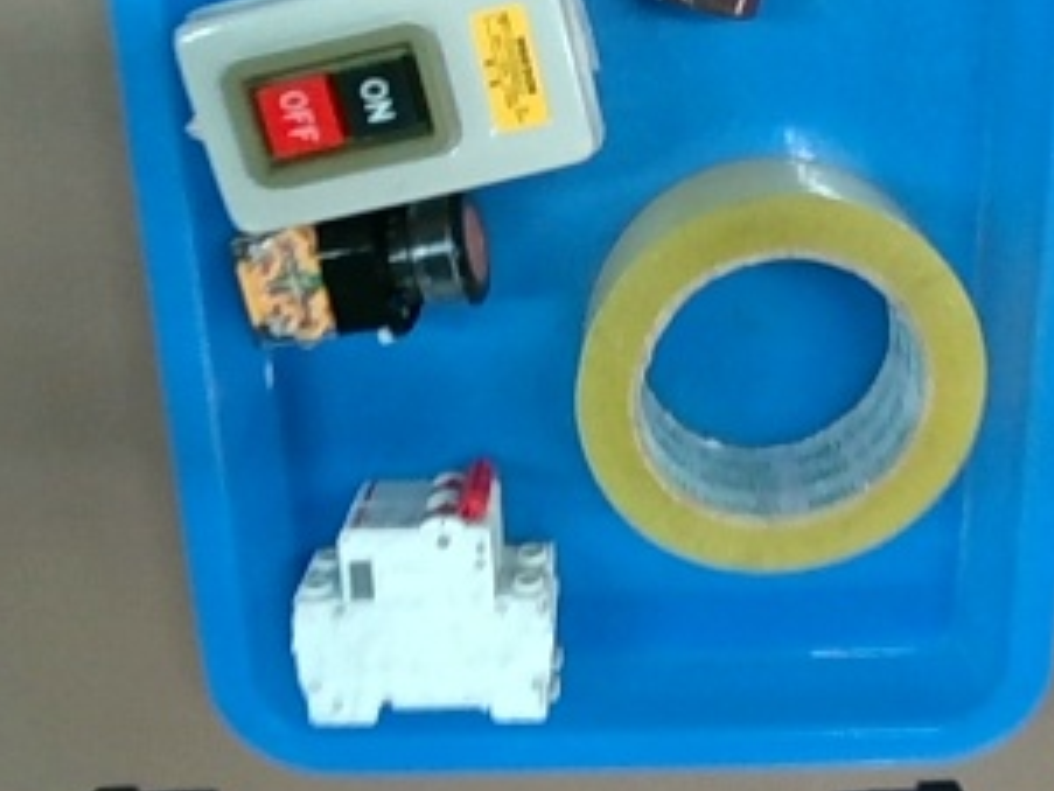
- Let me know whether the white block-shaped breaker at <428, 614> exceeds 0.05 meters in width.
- yes
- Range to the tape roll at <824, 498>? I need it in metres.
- 0.390 meters
